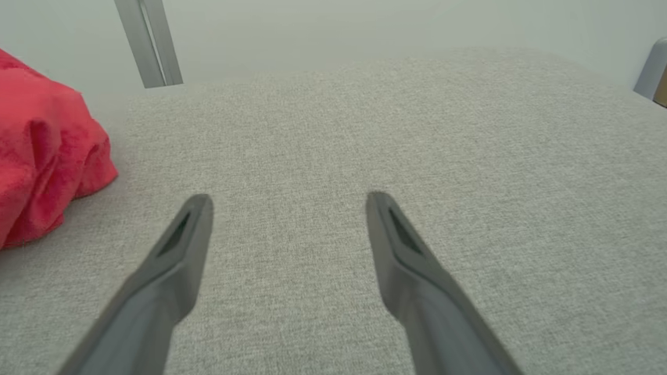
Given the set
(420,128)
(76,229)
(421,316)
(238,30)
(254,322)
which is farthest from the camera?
(238,30)

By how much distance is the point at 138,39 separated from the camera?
625 millimetres

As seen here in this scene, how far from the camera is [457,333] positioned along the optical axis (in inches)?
2.81

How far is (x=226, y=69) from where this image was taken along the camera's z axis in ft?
2.276

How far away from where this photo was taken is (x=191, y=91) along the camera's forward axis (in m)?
0.385

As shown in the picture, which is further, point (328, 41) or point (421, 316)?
point (328, 41)

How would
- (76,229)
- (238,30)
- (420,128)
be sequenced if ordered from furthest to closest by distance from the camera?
(238,30) > (420,128) > (76,229)

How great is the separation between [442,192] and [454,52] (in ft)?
0.889

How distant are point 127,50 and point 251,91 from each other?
0.412m

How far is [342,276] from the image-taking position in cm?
20.1

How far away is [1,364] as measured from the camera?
15.6 cm

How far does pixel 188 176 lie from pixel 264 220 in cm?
7.2

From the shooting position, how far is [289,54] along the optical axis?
2.303ft

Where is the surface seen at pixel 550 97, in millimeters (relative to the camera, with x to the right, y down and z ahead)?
(183, -78, 354)

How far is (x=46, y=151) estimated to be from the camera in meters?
0.188

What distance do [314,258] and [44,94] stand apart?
18.1 cm

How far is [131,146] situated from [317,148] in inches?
5.79

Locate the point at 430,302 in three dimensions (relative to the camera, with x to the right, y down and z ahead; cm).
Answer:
(1.8, 2.2, 7.7)

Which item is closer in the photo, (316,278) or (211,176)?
(316,278)

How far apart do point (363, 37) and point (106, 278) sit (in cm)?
63.8

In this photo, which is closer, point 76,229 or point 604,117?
point 76,229

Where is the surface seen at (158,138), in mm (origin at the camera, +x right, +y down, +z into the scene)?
(-141, -40, 295)

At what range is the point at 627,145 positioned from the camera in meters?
0.295
